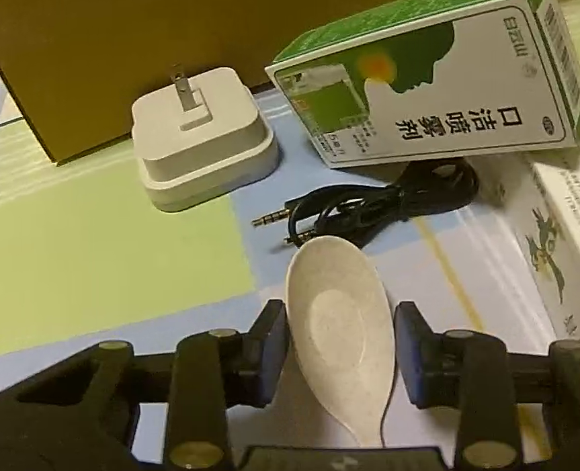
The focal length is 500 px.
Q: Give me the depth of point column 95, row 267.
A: approx. 0.210 meters
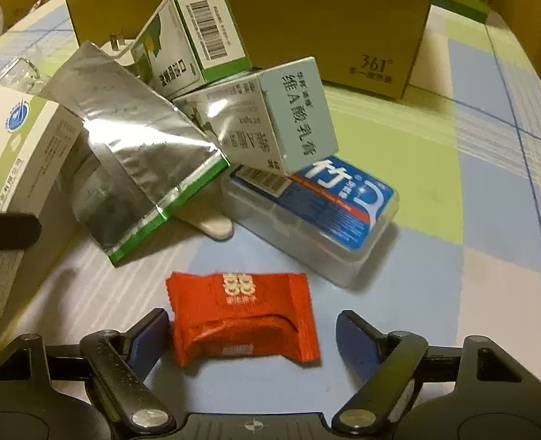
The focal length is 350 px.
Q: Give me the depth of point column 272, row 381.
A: approx. 0.148 meters
